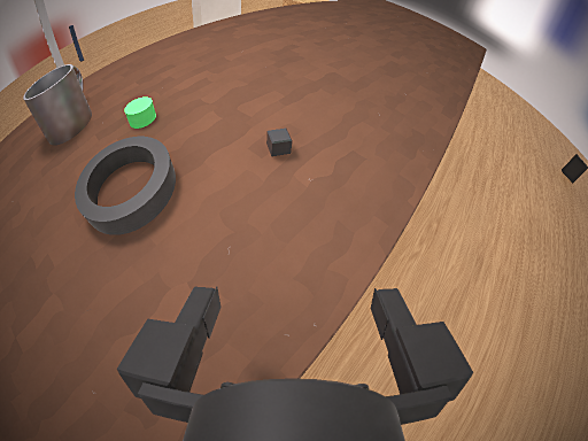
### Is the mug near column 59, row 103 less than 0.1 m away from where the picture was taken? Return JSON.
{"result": false}

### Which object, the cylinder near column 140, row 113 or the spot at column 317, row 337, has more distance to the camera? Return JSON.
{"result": "cylinder near column 140, row 113"}

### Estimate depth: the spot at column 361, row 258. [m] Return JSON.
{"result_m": 0.218}

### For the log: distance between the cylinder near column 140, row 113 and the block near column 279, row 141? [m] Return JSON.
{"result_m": 0.178}

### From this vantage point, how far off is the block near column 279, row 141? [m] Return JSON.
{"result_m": 0.253}

